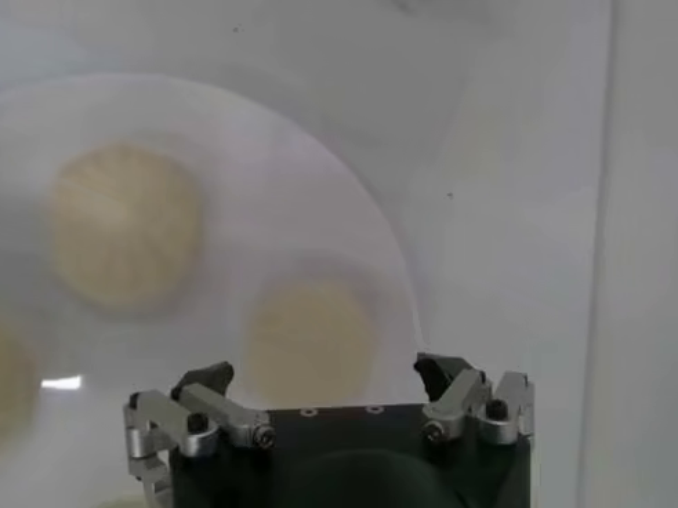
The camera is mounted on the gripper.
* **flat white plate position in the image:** (312, 209)
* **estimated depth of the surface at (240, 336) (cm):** 27
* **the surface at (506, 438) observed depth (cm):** 15
